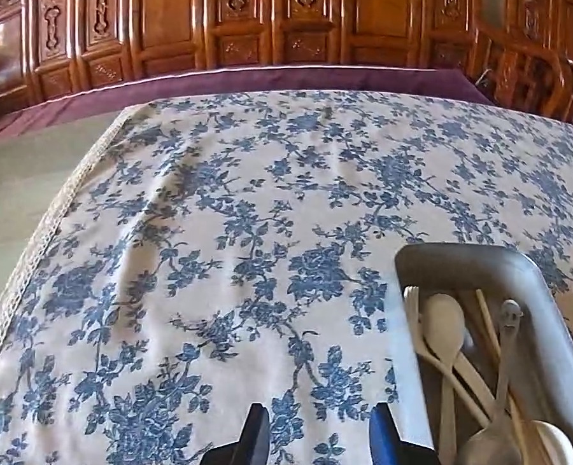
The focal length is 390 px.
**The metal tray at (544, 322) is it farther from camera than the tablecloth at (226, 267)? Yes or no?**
no

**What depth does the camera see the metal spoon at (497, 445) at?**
Somewhere near 19.1cm.

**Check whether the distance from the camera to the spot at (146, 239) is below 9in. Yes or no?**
no

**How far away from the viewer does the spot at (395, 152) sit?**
Its depth is about 50.5cm.

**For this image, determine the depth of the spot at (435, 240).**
It's 36.7cm away.

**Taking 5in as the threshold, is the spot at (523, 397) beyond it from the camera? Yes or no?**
yes

